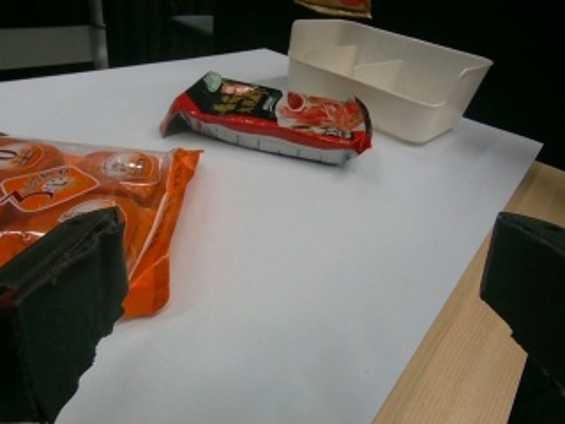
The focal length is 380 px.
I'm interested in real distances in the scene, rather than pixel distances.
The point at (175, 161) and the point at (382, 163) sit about 0.22 meters from each other.
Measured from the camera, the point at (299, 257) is 0.26 meters away.
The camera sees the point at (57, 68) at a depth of 1.73 meters.
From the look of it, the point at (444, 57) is 0.51 meters from the camera.
